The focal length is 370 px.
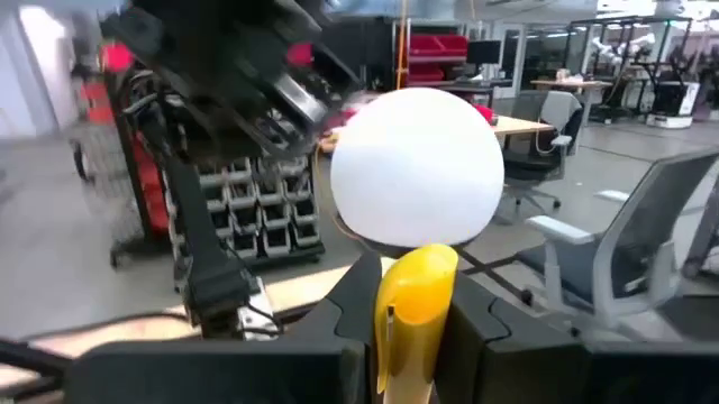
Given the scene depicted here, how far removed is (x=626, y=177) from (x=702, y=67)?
9.699 feet

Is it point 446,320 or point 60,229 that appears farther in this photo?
point 60,229

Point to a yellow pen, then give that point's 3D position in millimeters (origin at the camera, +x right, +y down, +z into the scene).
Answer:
(416, 309), at (11, 22, 75)

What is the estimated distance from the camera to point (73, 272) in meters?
2.26

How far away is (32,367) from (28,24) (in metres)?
5.74

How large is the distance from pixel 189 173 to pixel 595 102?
6425mm

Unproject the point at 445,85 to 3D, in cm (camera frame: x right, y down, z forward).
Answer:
(109.9, -154.3, 471.1)

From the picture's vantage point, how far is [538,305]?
1.89 metres

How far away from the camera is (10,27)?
4217 millimetres

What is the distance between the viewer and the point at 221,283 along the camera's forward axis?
1.691 feet

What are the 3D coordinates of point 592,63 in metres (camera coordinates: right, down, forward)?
(3.434, -2.092, 5.324)

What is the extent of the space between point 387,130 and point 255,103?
8.16 inches

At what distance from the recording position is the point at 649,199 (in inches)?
47.31

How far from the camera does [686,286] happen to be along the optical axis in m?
2.04

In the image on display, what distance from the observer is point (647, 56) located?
16.844 ft

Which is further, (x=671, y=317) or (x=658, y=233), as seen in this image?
(x=671, y=317)

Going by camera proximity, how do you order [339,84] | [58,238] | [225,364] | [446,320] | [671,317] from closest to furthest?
[225,364] < [446,320] < [339,84] < [671,317] < [58,238]

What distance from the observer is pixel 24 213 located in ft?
10.41
